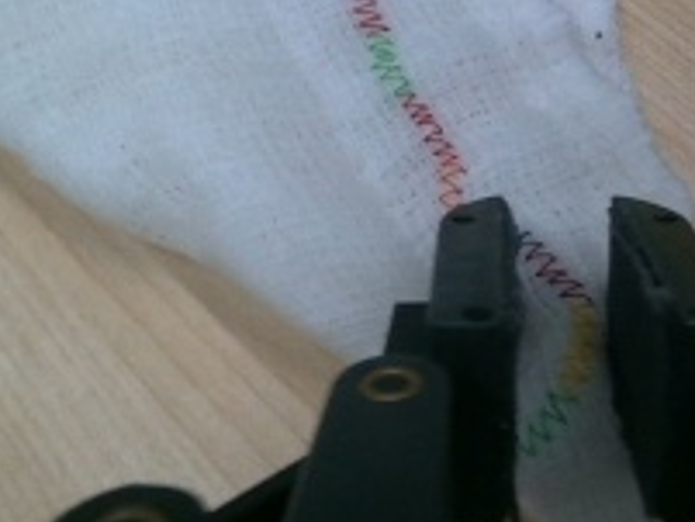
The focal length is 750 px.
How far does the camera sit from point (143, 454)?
120 millimetres

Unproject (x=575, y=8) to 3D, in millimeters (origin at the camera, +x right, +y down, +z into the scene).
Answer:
(37, -42, 117)

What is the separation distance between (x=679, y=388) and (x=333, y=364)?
0.155 feet

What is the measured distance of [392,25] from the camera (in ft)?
0.388

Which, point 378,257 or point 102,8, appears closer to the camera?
point 378,257

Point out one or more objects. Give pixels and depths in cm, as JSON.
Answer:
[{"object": "cloth", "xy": [112, 1], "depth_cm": 12.5}]

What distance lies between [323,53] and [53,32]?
0.040 metres

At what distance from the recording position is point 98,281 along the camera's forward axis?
0.423ft

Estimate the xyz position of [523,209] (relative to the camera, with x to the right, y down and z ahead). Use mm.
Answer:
(25, -7, 103)

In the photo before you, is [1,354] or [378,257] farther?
[1,354]

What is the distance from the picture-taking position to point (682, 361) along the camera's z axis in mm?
69

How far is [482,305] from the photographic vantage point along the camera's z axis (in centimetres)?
7.7

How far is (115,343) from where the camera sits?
0.125 m

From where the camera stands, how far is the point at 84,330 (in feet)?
0.417

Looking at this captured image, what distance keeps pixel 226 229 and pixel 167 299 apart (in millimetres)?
26

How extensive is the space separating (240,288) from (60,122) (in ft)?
0.115

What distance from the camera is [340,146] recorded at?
0.378ft
